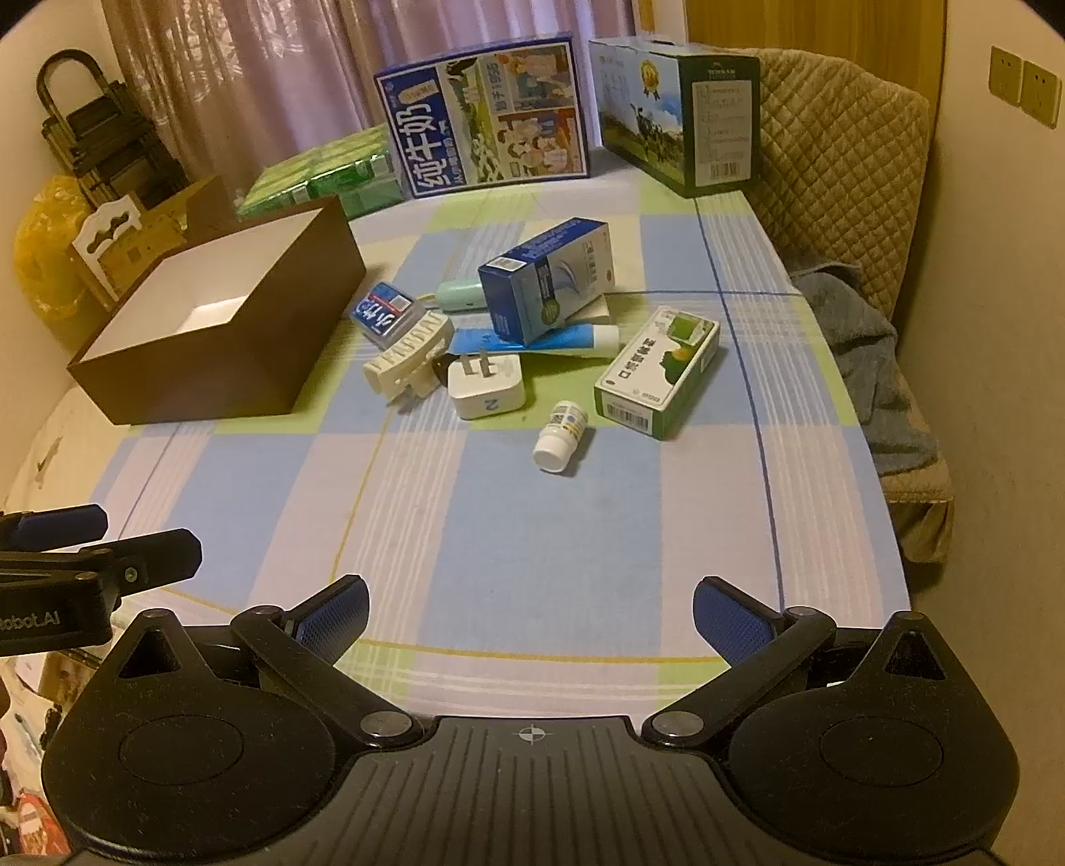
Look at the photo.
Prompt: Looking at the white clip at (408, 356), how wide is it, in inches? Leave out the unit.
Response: 2.1

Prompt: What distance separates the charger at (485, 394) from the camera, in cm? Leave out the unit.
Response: 38.4

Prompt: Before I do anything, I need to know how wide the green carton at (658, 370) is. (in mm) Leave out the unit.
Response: 62

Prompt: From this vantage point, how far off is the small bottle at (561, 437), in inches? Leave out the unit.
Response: 13.6

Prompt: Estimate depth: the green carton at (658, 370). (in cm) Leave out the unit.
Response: 36.2

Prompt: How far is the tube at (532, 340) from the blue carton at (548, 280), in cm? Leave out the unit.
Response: 5.0

